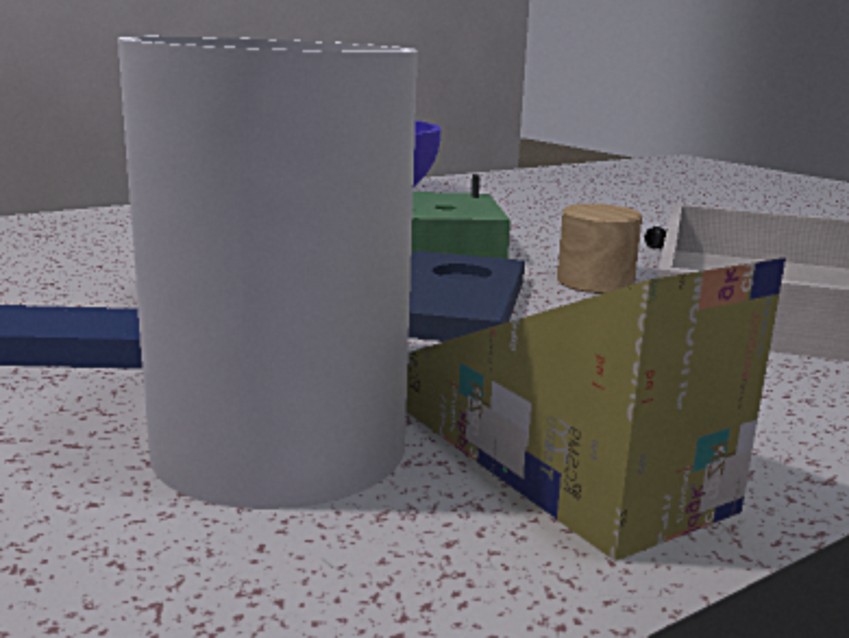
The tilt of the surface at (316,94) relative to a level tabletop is 90°.
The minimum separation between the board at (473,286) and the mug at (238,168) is 4cm.
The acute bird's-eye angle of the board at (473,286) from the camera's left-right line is 79°.
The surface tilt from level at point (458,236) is 90°.
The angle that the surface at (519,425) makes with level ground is 90°.
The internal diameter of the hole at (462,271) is 3cm.
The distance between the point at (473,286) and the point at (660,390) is 19cm.
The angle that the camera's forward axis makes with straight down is 72°.
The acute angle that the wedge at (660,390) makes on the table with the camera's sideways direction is 58°.
